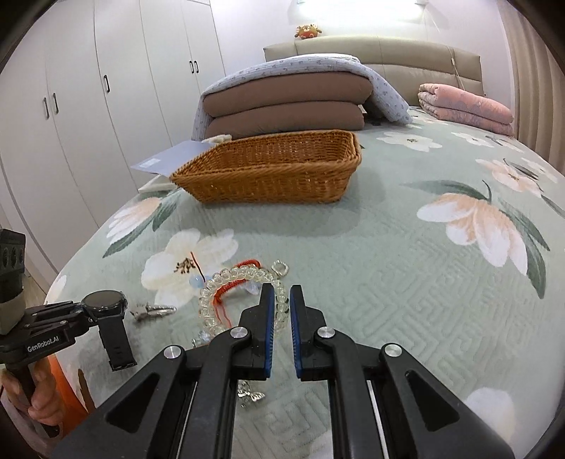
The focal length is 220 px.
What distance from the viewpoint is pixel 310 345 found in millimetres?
75

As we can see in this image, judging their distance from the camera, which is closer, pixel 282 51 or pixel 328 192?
pixel 328 192

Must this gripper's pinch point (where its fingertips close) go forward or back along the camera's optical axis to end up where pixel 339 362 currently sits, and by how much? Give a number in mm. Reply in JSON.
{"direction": "back", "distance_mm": 67}

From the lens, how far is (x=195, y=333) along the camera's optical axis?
16.1 centimetres

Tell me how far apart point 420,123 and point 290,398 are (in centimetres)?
105.9

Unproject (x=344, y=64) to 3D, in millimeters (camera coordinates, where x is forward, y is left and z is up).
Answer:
(529, -208, 565)

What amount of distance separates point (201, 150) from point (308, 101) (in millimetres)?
398

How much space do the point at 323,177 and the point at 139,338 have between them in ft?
0.865

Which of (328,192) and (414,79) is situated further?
(414,79)

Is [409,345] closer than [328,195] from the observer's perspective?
Yes

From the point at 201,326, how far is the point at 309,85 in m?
0.746

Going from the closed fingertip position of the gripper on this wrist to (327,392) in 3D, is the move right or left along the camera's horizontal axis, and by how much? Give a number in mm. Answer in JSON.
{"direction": "right", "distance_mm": 29}

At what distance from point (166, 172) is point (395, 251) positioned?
19.38 inches

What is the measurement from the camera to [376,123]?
2.323ft

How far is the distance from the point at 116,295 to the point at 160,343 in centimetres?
6.0

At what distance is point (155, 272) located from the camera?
23.3 cm

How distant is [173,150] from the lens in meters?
0.560

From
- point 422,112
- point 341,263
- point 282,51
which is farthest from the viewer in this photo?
point 282,51

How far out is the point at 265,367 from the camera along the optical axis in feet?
0.218

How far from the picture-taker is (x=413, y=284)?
160 millimetres

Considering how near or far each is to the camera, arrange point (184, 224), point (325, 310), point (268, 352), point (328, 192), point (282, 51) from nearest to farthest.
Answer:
point (268, 352), point (325, 310), point (328, 192), point (184, 224), point (282, 51)

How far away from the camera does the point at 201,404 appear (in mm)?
44

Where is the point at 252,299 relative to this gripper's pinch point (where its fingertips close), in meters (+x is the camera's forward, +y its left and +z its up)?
(0.054, 0.027, -0.020)

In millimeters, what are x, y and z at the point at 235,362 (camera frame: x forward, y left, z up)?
(68, 17, -46)

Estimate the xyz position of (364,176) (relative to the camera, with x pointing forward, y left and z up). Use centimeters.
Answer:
(33.6, -14.0, 9.9)

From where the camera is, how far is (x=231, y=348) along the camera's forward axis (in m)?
0.070

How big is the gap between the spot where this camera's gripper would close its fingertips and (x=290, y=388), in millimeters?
66
